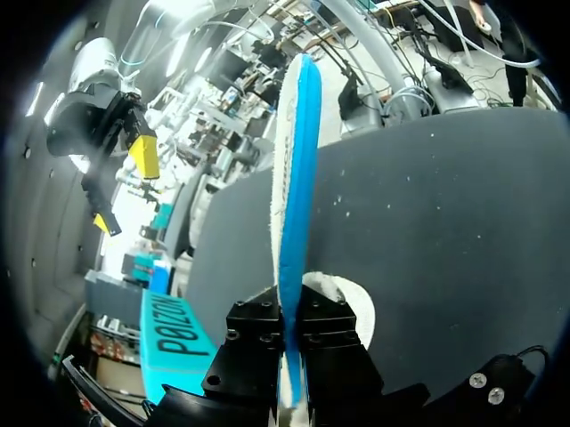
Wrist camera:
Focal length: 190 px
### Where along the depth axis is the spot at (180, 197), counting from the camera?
176.3 cm.

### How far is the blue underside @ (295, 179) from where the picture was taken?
6.5 cm.

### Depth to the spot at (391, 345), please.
11.6 cm.

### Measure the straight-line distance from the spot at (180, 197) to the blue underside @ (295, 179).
207.7 cm.

